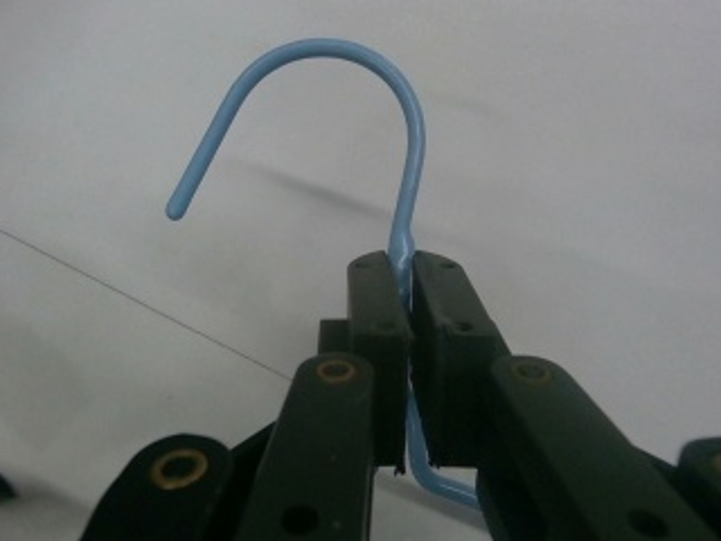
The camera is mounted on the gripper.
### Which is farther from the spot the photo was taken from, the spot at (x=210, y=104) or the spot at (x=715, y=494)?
the spot at (x=210, y=104)

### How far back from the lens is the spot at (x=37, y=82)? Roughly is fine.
19 cm

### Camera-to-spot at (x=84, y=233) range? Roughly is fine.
17 cm

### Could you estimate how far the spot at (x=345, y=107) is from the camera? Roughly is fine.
17 cm

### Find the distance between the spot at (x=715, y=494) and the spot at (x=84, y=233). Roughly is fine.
18 cm

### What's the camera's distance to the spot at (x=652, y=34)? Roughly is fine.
17 cm

